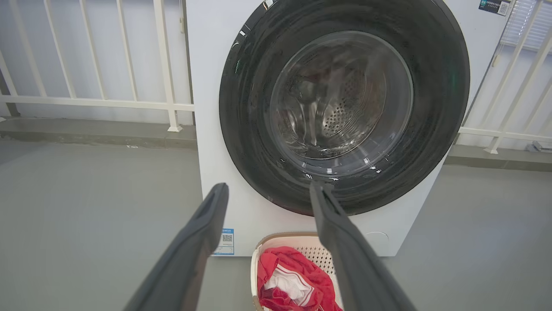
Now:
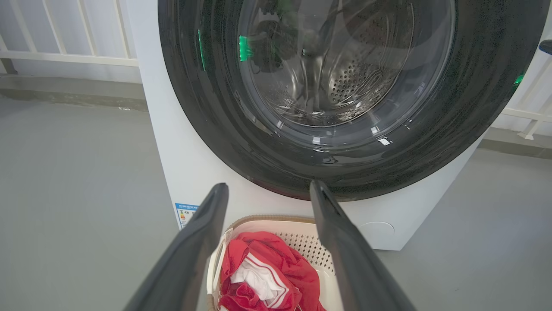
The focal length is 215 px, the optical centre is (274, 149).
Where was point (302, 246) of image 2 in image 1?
[315, 257]
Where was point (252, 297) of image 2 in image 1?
[286, 297]
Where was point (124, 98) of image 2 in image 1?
[134, 137]
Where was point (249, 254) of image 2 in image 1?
[278, 264]
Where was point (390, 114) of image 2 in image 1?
[374, 149]
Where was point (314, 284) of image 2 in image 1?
[329, 287]
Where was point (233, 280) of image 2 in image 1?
[266, 287]
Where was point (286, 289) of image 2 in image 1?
[312, 288]
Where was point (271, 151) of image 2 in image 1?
[292, 180]
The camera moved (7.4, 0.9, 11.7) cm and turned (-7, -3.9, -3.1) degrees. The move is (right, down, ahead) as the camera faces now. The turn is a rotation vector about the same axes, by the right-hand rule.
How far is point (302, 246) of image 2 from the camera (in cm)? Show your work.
In image 1: (315, 257)
Lens distortion: small
Without the rotation = (315, 257) rotated by (7, 3.9, 3.1) degrees = (323, 229)
Disparity in x = 323 − 302 = 21 px
Pixels from centre = 323 − 274 = 49 px
Depth = (focal length × move right − pixels from centre × move ahead) / disparity = (215 × 7.4 − 49 × 11.7) / 21 = (1591 − 573.3) / 21 = 1017.7 / 21 = 48.5 cm
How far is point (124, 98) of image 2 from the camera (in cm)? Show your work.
In image 1: (134, 137)
Lens distortion: small
Without the rotation = (134, 137) rotated by (7, 3.9, 3.1) degrees = (153, 104)
Disparity in x = 153 − 124 = 29 px
Pixels from centre = 153 − 274 = -121 px
Depth = (focal length × move right − pixels from centre × move ahead) / disparity = (215 × 7.4 − (-121) × 11.7) / 29 = (1591 − (-1415.7)) / 29 = 3006.7 / 29 = 103.7 cm
